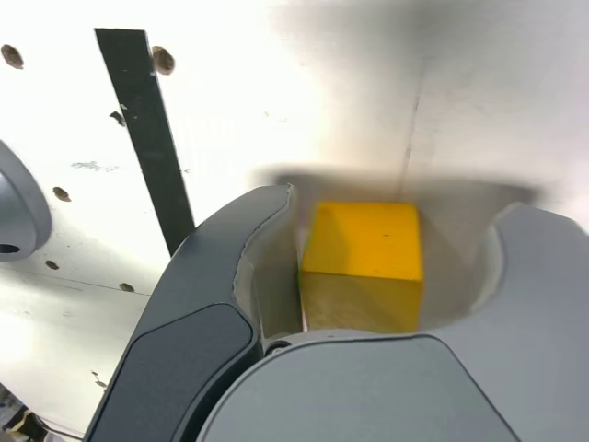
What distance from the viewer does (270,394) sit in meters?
0.054

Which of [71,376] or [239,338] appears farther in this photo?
[71,376]

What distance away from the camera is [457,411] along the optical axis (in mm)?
49

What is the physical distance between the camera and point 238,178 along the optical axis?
0.490 feet

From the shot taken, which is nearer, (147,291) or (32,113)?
(32,113)

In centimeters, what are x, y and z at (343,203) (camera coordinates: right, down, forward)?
(2.1, -0.7, 14.4)

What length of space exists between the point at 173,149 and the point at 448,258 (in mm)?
123

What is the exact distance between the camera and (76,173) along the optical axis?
6.64 inches

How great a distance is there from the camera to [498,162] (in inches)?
4.75

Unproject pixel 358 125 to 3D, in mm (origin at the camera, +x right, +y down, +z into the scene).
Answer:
(23, -33, 124)

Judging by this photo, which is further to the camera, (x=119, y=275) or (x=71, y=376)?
(x=71, y=376)

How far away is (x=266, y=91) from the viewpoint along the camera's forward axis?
12.3 cm

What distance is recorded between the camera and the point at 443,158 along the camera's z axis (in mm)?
124

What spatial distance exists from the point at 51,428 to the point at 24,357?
209 millimetres

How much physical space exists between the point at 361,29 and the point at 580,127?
73mm

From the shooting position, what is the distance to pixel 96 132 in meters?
0.151

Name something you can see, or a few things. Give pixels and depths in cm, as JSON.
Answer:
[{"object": "yellow cube", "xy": [363, 243], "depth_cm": 12.4}, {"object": "straight black tape strip", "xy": [148, 138], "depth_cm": 14.7}]

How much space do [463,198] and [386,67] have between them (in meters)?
0.056
